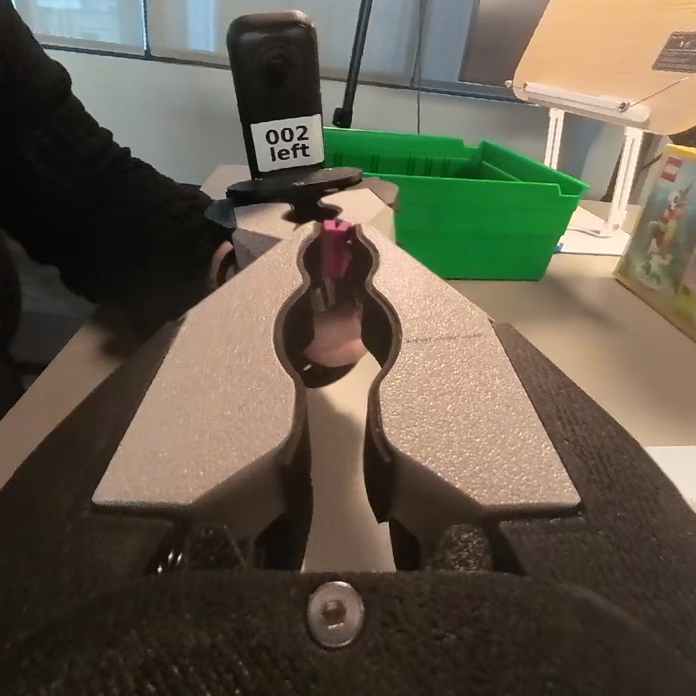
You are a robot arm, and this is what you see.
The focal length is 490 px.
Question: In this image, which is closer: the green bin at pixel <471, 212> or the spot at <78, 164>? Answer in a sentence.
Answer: Between the green bin at pixel <471, 212> and the spot at <78, 164>, the lens is nearest to the spot at <78, 164>.

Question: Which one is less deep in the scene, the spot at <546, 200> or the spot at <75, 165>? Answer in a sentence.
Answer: Of the spot at <75, 165> and the spot at <546, 200>, the one nearer the lens is the spot at <75, 165>.

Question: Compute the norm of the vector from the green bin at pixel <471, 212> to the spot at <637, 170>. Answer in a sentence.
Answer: Taking depth into account, the green bin at pixel <471, 212> and the spot at <637, 170> are 161.0 cm apart.

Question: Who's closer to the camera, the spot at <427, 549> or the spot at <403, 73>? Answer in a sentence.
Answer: Comparing how far the spot at <427, 549> and the spot at <403, 73> are from the camera, the nearer is the spot at <427, 549>.

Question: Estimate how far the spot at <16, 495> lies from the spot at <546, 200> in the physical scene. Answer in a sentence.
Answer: In the real scene, the spot at <546, 200> and the spot at <16, 495> are separated by 45.1 cm, point to point.

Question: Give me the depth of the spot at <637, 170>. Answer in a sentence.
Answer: The camera is separated from the spot at <637, 170> by 165.7 cm.

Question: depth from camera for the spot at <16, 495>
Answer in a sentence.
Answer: In this image, the depth of the spot at <16, 495> is roughly 6.9 cm.

